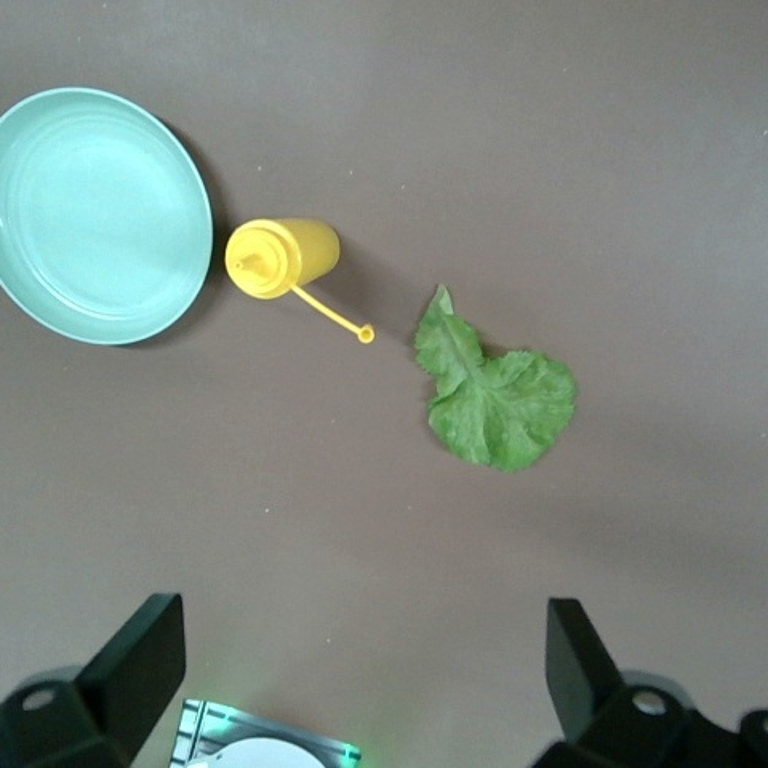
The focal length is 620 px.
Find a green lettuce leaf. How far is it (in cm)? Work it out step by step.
Location: (498, 408)
Endpoints: (416, 348), (556, 439)
Apparent size = √((556 - 416)² + (439 - 348)²) = 167 px
Physical size ≈ 14.4 cm
Distance = focal length × physical size / apparent size = 620 × 14.4 / 167 = 53.5 cm
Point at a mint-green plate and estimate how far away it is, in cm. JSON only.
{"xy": [90, 200], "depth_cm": 50.8}
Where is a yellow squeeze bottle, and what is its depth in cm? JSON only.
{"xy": [274, 255], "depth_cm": 36.4}
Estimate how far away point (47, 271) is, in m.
0.52
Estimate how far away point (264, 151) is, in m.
0.49
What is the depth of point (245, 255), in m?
0.36
